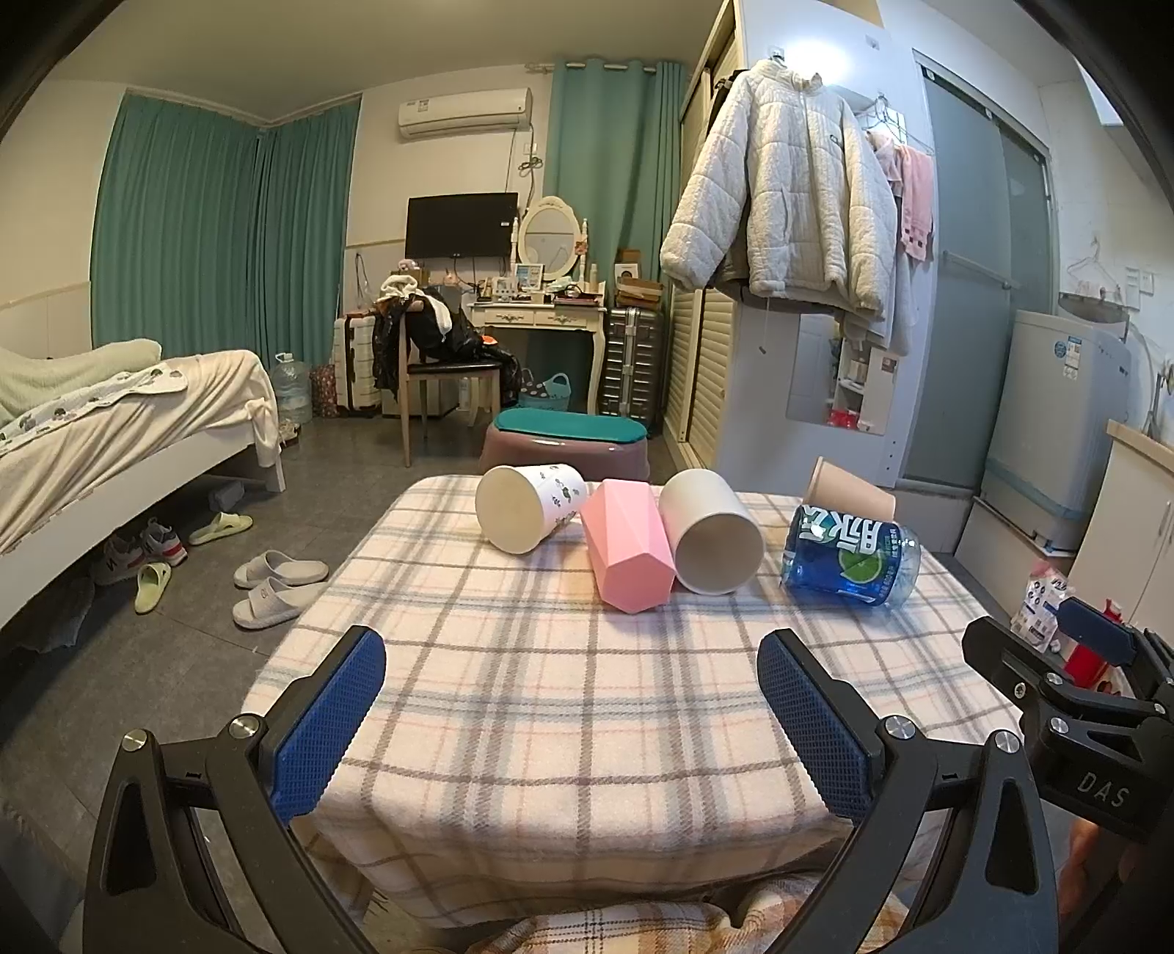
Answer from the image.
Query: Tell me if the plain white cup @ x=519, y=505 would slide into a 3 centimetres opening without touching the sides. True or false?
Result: False.
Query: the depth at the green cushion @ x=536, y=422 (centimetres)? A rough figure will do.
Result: Estimated at 90 centimetres.
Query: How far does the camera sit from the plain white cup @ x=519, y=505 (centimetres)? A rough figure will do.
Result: Somewhere near 35 centimetres.
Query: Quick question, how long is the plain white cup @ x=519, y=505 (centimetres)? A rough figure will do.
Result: It's 9 centimetres long.
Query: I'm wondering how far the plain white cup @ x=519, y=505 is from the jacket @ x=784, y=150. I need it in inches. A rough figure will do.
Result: That's roughly 45 inches.
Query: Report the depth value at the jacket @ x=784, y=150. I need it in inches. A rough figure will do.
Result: Roughly 31 inches.
